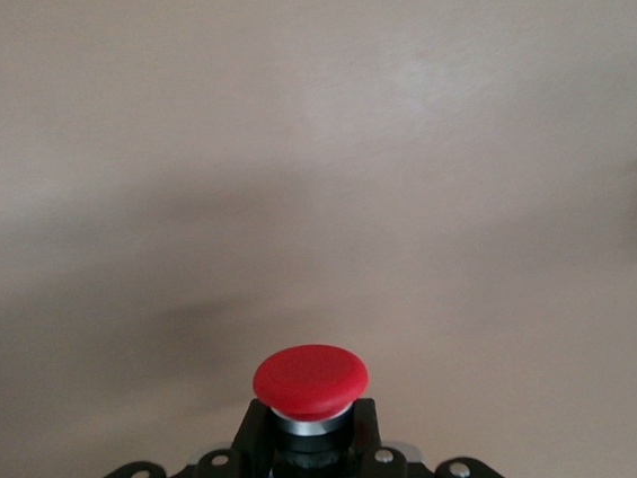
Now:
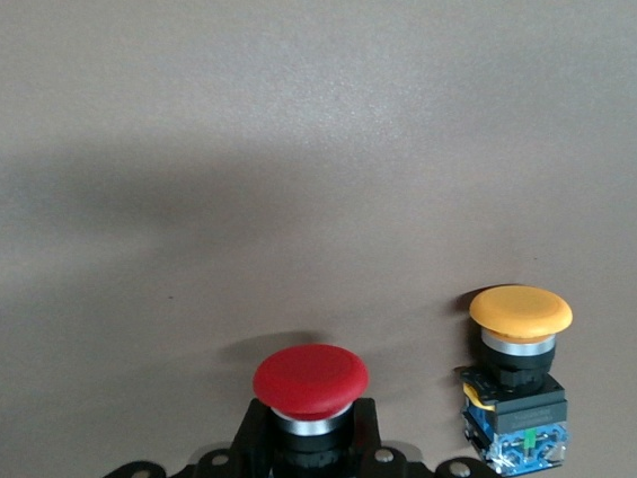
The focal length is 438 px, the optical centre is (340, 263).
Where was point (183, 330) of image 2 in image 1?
[520, 161]
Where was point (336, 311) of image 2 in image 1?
[601, 152]
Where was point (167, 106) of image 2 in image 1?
[529, 32]
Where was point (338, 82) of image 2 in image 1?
[617, 15]
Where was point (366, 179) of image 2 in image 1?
[626, 72]
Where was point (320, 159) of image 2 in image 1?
[602, 60]
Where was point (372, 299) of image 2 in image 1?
[621, 145]
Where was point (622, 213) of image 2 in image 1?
out of view
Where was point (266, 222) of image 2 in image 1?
[570, 97]
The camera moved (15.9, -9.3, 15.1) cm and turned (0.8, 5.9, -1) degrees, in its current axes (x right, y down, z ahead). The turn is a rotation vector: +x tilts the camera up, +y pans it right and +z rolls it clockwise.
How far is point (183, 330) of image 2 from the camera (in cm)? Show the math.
Same point in image 1: (520, 161)
Lens distortion: small
Without the rotation = (520, 161) rotated by (-0.8, -5.9, 1) degrees = (470, 174)
Shift in x = 470 − 183 = 287 px
Pixels from centre = 470 − 340 = 130 px
Depth = (focal length × move right − pixels from centre × move ahead) / shift = (438 × 15.9 − 130 × 15.1) / 287 = (6964.2 − 1963) / 287 = 5001.2 / 287 = 17.4 cm
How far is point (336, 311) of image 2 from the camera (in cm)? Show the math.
Same point in image 1: (601, 152)
Lens distortion: small
Without the rotation = (601, 152) rotated by (-0.8, -5.9, 1) degrees = (544, 168)
Shift in x = 544 − 336 = 208 px
Pixels from centre = 544 − 340 = 204 px
Depth = (focal length × move right − pixels from centre × move ahead) / shift = (438 × 15.9 − 204 × 15.1) / 208 = (6964.2 − 3080.4) / 208 = 3883.8 / 208 = 18.7 cm
